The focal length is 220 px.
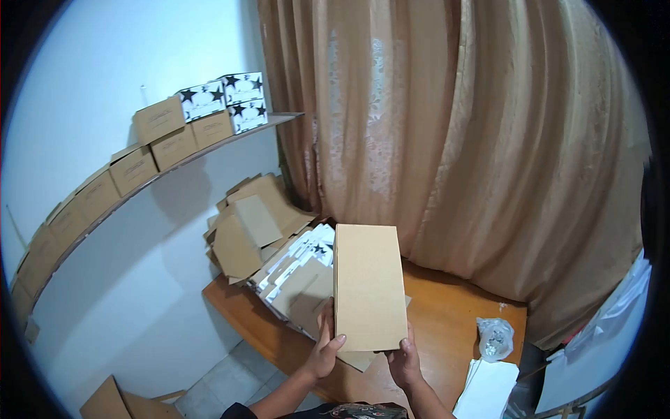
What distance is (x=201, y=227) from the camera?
92.2 cm

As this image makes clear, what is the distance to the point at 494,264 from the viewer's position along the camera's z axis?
66.6 cm

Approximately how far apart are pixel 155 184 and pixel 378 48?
0.940 m

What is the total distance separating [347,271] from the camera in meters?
0.414

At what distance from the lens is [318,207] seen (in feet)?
4.171

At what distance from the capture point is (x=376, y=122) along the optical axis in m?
0.642

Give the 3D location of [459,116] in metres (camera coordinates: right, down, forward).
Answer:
(0.358, -0.258, 0.472)

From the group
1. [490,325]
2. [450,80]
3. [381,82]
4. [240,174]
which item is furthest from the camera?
[240,174]

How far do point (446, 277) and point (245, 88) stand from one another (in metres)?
1.146

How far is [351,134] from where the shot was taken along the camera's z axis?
0.729m

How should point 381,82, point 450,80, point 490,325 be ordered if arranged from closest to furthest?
point 450,80, point 381,82, point 490,325

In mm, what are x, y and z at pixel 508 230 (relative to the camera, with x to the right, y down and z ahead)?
(632, 69, 559)

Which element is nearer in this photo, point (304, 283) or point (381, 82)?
point (381, 82)

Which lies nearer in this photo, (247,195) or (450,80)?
(450,80)

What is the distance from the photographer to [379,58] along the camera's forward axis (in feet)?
1.653

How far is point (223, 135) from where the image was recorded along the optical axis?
1.998 feet

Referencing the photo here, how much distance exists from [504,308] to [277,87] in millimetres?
1505

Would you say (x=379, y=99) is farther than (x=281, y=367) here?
No

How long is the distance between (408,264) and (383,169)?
0.504 metres

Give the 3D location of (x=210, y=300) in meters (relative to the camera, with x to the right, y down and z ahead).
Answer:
(-0.625, 0.473, 0.942)

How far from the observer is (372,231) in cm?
46.8

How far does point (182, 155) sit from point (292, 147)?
0.609m

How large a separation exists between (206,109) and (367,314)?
68.2 cm
